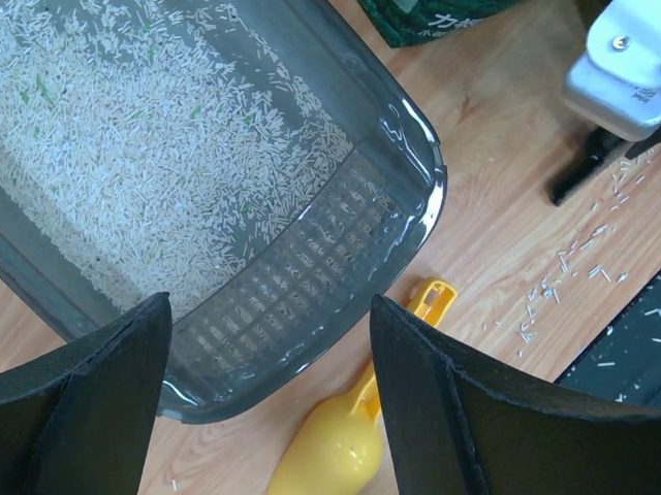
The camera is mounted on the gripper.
> Is the glossy yellow plastic scoop near (331, 461) less than 10 cm from where the fingers end?
No.
> With a tolerance of 4.8 cm, is the gripper pointed at the litter box near (266, 322)?
No.
> What's the forward offset of the litter box near (266, 322) from the fingertips along the tool axis (centimetres)?
6 cm.
